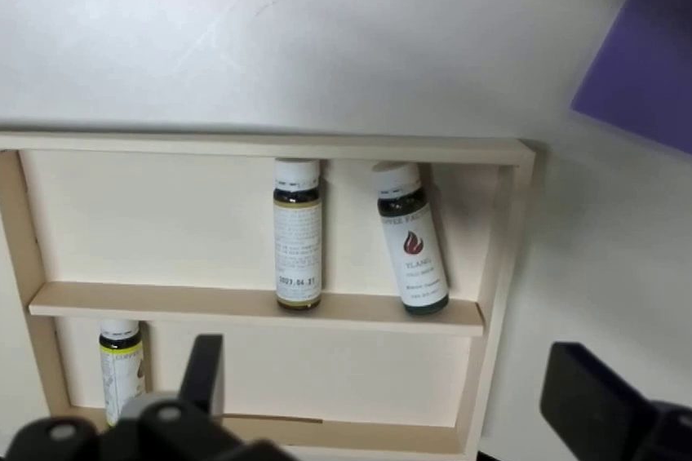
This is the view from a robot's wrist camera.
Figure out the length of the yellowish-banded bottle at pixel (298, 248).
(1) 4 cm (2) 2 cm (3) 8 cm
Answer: (3)
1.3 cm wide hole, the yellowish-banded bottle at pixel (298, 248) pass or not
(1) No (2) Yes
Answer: (1)
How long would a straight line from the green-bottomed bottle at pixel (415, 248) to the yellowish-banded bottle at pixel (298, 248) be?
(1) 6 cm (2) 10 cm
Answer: (1)
